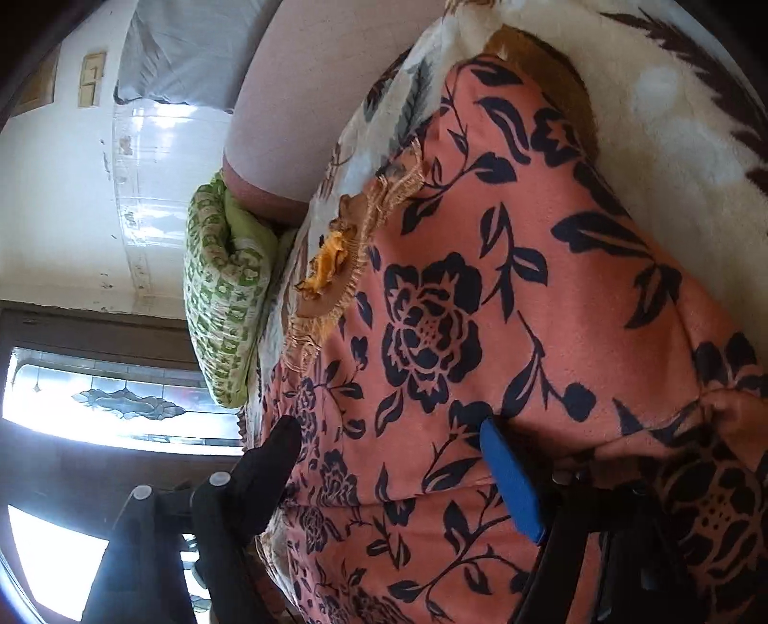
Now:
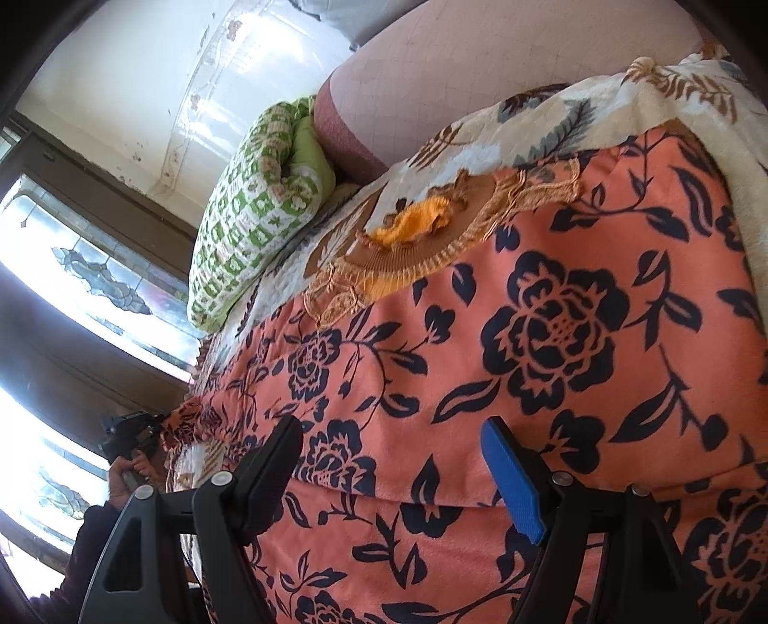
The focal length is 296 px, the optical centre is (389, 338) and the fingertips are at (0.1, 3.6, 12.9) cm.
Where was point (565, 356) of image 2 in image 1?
[438, 353]
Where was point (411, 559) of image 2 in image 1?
[400, 546]
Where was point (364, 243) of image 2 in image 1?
[302, 295]
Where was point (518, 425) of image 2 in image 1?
[425, 423]
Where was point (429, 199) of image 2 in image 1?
[330, 236]
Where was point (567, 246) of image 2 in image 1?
[416, 246]
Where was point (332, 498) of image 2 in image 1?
[347, 513]
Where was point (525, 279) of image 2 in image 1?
[391, 295]
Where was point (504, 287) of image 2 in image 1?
[385, 306]
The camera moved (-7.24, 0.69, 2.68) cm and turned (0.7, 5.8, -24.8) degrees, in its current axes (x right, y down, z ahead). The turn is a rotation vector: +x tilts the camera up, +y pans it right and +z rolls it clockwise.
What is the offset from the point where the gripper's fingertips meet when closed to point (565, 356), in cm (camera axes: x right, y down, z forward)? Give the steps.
In image 1: (438, 353)
Lens distortion: too large to triangulate
Estimated depth ≈ 11.1 cm
Right of the camera ≈ 7.6 cm
Down from the camera ≈ 0.8 cm
Offset = (right, down, depth) - fingertips = (7.6, 0.8, 11.1) - (0.1, 3.6, 12.9) = (7.5, -2.8, -1.8) cm
Would closing now pinch that exact spot? no
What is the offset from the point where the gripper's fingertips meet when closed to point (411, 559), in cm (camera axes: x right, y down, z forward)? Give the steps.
In image 1: (400, 546)
Lens distortion: too large to triangulate
Estimated depth ≈ 11.5 cm
Right of the camera ≈ 1.1 cm
Down from the camera ≈ 10.9 cm
Offset = (right, down, depth) - fingertips = (1.1, 10.9, 11.5) - (0.1, 3.6, 12.9) = (1.0, 7.3, -1.4) cm
Would closing now pinch that exact spot? no
